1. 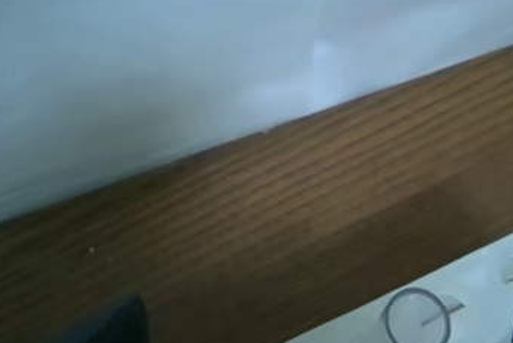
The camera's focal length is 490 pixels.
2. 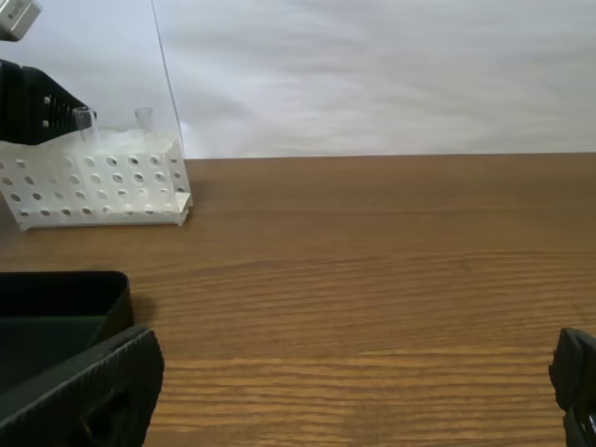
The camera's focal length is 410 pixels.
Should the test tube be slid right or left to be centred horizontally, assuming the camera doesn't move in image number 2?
right

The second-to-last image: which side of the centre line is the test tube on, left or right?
right

